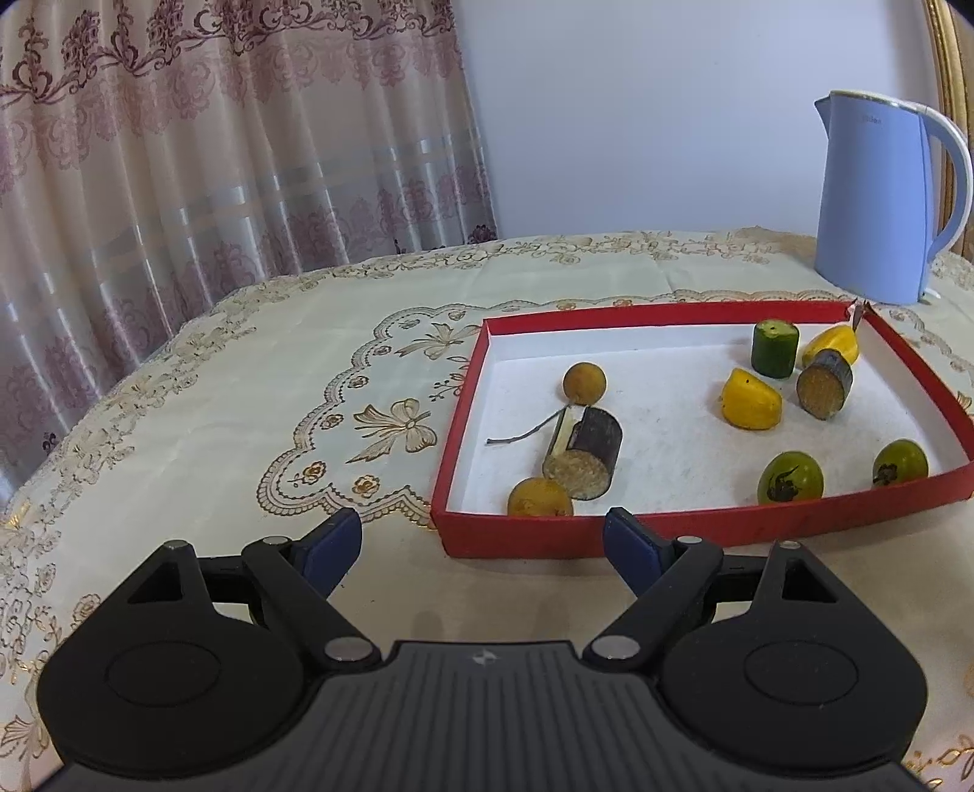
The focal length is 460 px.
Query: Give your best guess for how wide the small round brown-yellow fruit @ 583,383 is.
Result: 2.7 centimeters
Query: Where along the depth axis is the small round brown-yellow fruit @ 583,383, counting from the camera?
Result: 27.0 centimeters
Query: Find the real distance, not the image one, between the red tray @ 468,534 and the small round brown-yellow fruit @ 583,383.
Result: 12.4 centimeters
